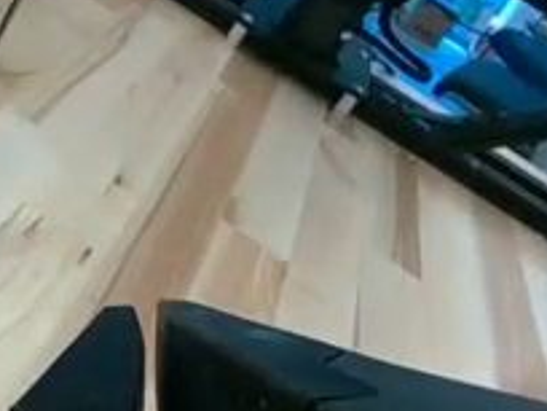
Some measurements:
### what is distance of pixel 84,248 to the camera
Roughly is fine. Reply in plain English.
Approximately 390 millimetres.

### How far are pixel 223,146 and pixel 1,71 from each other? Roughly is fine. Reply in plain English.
I'd say 159 millimetres.

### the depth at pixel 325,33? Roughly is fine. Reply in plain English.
Pixel 325,33 sits about 746 millimetres away.

